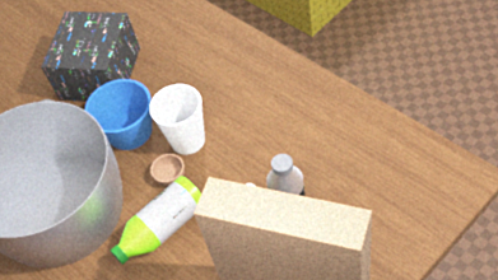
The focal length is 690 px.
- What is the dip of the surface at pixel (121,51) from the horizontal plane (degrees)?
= 90
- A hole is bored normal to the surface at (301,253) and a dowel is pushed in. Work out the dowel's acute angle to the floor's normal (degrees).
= 90
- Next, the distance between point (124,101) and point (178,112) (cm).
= 11.4
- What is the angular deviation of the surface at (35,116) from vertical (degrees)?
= 2
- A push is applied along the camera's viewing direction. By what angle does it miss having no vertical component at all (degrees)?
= 53
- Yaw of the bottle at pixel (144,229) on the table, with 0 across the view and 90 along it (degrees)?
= 44
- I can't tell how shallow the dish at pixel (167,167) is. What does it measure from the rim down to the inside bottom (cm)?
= 2.1
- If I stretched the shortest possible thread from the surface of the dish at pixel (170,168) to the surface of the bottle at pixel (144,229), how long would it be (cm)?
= 1.4
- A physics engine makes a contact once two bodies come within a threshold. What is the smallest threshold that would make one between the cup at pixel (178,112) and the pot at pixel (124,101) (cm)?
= 1.5
